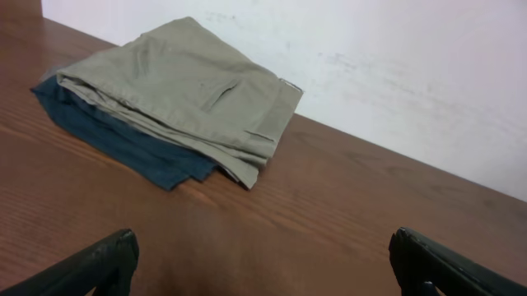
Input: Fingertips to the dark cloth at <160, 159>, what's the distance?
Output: Approx. 25.6 cm.
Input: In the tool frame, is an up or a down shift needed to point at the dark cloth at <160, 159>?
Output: Down.
